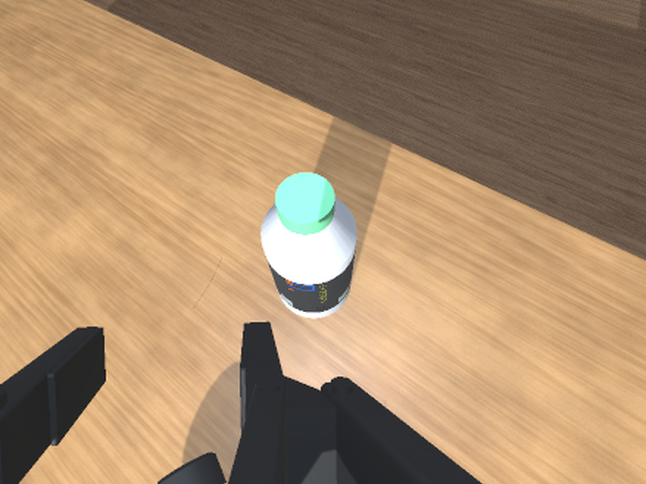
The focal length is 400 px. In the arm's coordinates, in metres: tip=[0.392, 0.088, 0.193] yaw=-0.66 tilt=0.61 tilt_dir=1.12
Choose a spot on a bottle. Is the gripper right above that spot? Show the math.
Bottle: at (309, 246)
Where the gripper would land if lowered vertically: (257, 398)
Error right in the picture ~ 0.046 m
Error up in the picture ~ 0.062 m
Picture right, in the arm's axes = (cos(yaw), sin(yaw)) = (cos(-0.66), sin(-0.66)) = (0.790, -0.613)
Picture up, in the arm's axes = (-sin(yaw), cos(yaw)) = (0.613, 0.790)
Move = error right * picture right + error up * picture up = 0.046 * (0.790, -0.613) + 0.062 * (0.613, 0.790) = (0.074, 0.021) m
Target = tip + move = (0.392, 0.088) + (0.074, 0.021) = (0.466, 0.109) m
Distance to move = sqrt(0.074**2 + 0.021**2) = 0.077 m
Lined up (within 0.02 m)? 0.077 >= 0.02, so no
